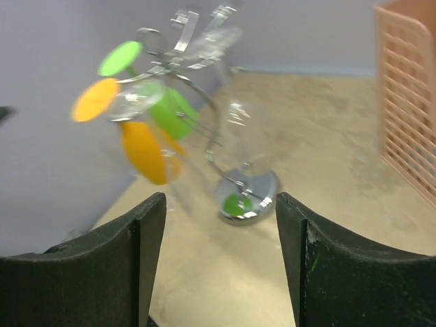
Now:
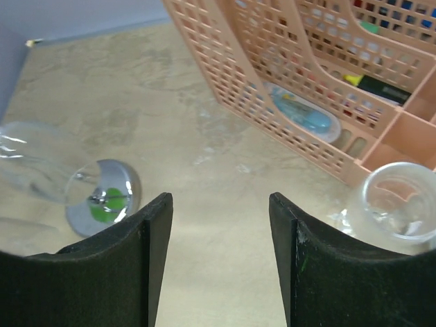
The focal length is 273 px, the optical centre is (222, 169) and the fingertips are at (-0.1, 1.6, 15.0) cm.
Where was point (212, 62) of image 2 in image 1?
[398, 111]
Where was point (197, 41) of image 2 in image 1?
[393, 90]
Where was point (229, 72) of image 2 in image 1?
[412, 123]
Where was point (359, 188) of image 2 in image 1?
out of view
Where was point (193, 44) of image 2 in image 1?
[386, 93]
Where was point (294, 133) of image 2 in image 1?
out of view
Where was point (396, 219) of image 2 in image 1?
out of view
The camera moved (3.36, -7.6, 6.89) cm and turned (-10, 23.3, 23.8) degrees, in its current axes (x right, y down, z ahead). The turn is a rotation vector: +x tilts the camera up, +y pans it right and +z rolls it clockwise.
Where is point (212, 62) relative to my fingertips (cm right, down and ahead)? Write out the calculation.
Same point in image 1: (398, 111)
Lens distortion: small
Without the rotation = (398, 111) rotated by (10, -23.3, -23.8) degrees = (234, 30)
Disparity in y = 30 - 62 = -32 px
Pixels from centre = 30 - 169 = -139 px
Depth = (focal length · move down - pixels from centre · move ahead) / disparity = (273 · (-7.6) - (-139) · 6.89) / (-32) = (-2074.8 - (-957.71)) / (-32) = -1117.09 / (-32) = 34.9 cm
Right of the camera = (x - centre x) · depth / focal length = (212 - 222) · 34.9 / 273 = -1.3 cm
Down from the camera = (y - centre y) · depth / focal length = (62 - 169) · 34.9 / 273 = -13.7 cm
Offset = (right, down, depth) - fingertips = (-1.3, -13.7, 34.9) - (-0.1, 1.6, 15.0) = (-1.2, -15.3, 19.9) cm
Between the fingers? no
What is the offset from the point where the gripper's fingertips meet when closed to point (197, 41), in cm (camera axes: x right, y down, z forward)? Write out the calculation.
Same point in image 1: (393, 90)
Lens distortion: small
Without the rotation = (393, 90) rotated by (10, -23.3, -23.8) degrees = (223, 11)
Disparity in y = 11 - 41 = -30 px
Pixels from centre = 11 - 169 = -158 px
Depth = (focal length · move down - pixels from centre · move ahead) / disparity = (273 · (-7.6) - (-158) · 6.89) / (-30) = (-2074.8 - (-1088.62)) / (-30) = -986.18 / (-30) = 32.9 cm
Right of the camera ≈ -3.0 cm
Down from the camera ≈ -15.6 cm
Offset = (right, down, depth) - fingertips = (-3.0, -15.6, 32.9) - (-0.1, 1.6, 15.0) = (-2.9, -17.2, 17.9) cm
Between the fingers? no
